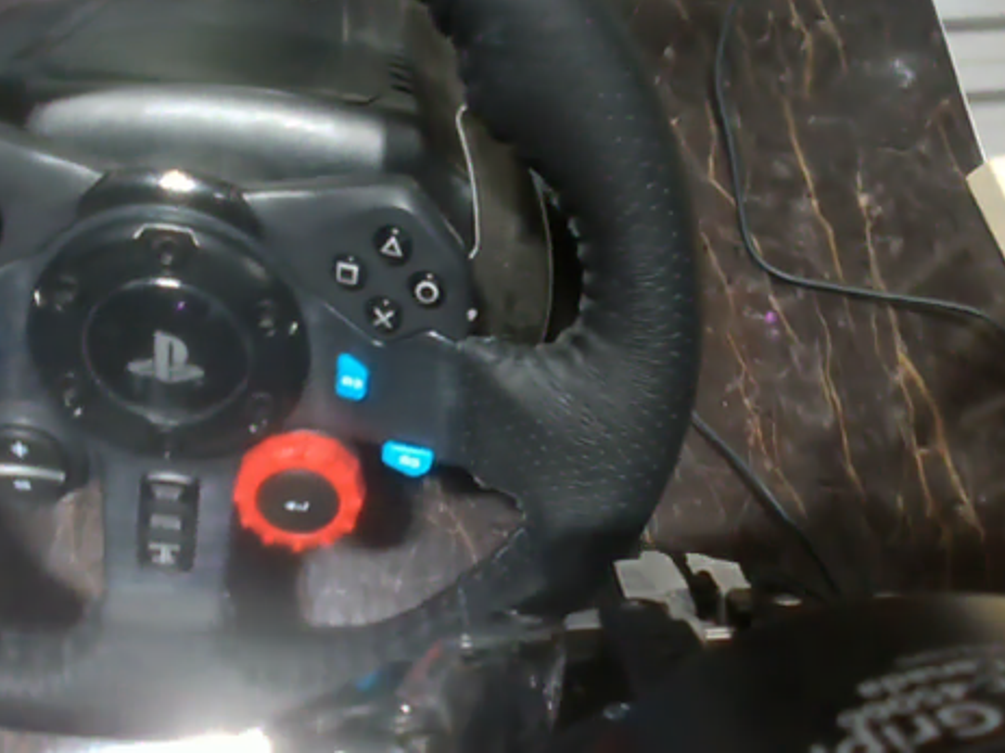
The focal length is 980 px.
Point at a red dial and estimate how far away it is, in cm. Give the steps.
Location: (300, 482)
Edge pixels: (235, 492), (363, 492)
Span in the image = 363 − 235 = 128 px
Real span ≈ 3.5 cm
Depth = focal length × real span ÷ span in the image = 980 × 3.5 ÷ 128 = 26.8 cm
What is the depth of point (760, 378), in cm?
45.1
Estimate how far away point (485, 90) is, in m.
0.215
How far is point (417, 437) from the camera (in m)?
0.270
